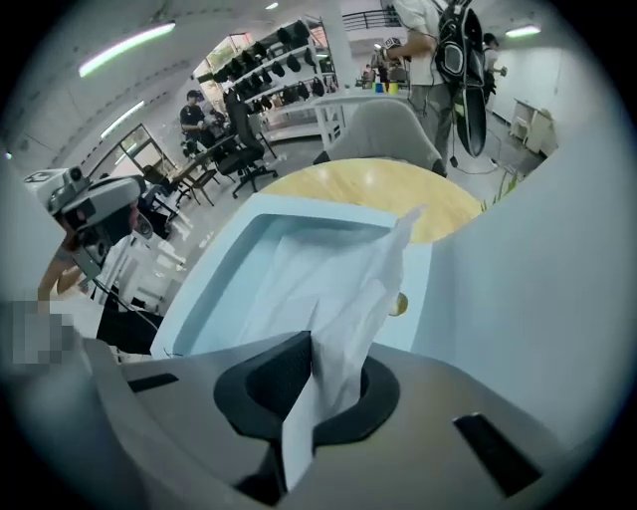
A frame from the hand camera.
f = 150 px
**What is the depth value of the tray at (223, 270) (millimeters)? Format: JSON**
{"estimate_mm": 190}

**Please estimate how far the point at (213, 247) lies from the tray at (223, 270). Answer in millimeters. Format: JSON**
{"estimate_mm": 41}

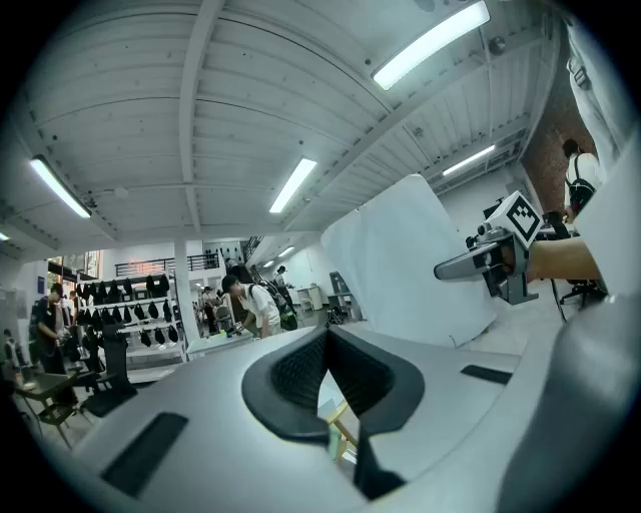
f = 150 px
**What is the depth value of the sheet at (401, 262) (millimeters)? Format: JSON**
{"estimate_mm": 226}

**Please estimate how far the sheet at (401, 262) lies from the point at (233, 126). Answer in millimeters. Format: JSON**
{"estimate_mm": 1869}

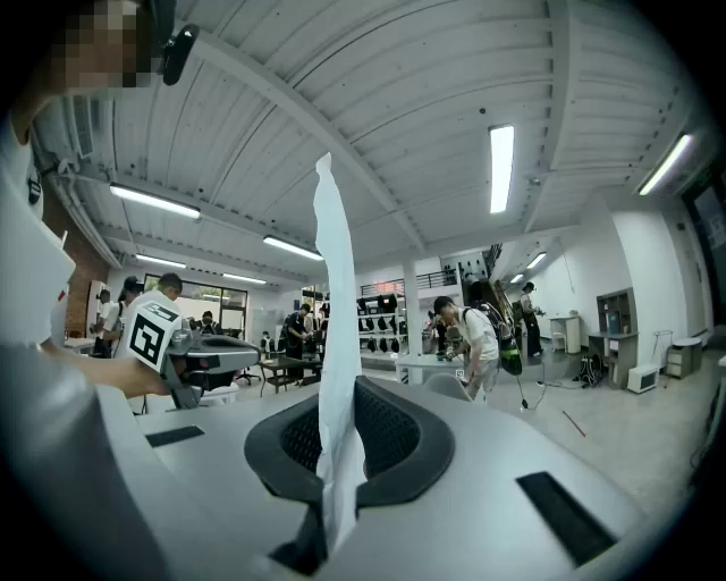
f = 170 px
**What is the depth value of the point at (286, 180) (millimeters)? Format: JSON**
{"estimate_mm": 1663}

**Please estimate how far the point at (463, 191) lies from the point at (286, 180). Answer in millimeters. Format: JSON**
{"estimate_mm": 2151}

